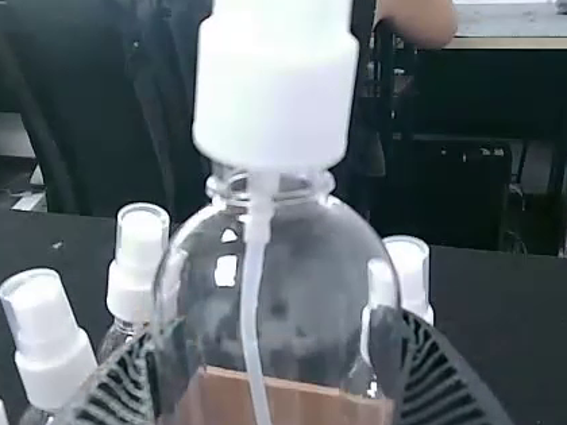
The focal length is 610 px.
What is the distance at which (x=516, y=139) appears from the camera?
192.8 centimetres

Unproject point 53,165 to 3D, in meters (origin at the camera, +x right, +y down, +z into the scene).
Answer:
(-0.331, -0.068, 0.901)

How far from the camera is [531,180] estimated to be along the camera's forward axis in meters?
2.018

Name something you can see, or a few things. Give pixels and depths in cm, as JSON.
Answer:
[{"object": "black office chair", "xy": [61, 78], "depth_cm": 80.3}, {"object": "dark desk", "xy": [532, 24], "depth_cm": 176.3}]

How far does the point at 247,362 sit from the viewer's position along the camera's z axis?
10.4 cm

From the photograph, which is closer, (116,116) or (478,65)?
(116,116)

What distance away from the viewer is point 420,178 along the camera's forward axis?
5.992 feet

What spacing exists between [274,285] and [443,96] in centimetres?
185.1

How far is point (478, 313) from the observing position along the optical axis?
1.324ft

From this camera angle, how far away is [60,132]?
34.08 inches

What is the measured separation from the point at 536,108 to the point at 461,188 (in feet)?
1.078

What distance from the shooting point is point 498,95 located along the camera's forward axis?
1840 millimetres

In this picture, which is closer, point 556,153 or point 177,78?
point 177,78

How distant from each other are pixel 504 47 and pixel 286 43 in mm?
1761

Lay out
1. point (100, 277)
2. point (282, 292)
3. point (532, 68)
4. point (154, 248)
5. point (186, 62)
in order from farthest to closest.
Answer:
point (532, 68) → point (186, 62) → point (100, 277) → point (154, 248) → point (282, 292)

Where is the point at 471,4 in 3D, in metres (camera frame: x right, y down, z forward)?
(0.616, -0.680, 1.996)

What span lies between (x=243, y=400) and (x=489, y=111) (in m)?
1.909

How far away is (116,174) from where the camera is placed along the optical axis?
0.856m
